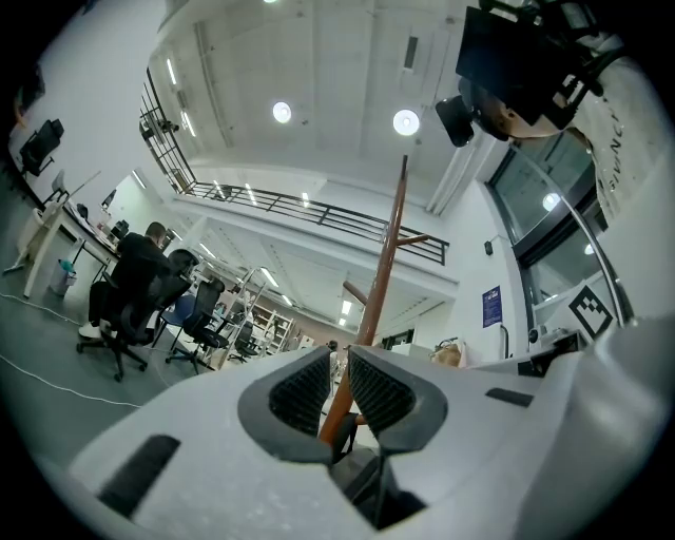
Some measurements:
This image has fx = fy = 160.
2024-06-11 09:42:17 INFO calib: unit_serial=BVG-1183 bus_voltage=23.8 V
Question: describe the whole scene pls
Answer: It's a tall white indoor workspace with ceiling lights and a railed upper level, seen through a fisheye lens. Dark ridged gripper jaws are in front, with a brown pegged pole rising behind them. A person in dark clothes sits among desks and office chairs on the left, and there's dark equipment at the top right and a black-and-white square marker on the right.

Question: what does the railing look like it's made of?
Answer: Dark metal

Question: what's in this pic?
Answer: A fisheye view past dark gripper jaws at a reddish-brown pole with pegs, in a bright high-ceilinged workspace where someone in black sits at a desk.

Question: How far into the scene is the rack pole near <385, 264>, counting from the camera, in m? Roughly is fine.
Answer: approx. 0.3m

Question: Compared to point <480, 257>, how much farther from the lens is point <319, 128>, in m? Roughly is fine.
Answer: approx. 1.8m

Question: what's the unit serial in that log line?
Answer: BVG-1183

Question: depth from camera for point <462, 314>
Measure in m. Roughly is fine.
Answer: approx. 2.0m

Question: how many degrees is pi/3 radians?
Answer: 60 degrees

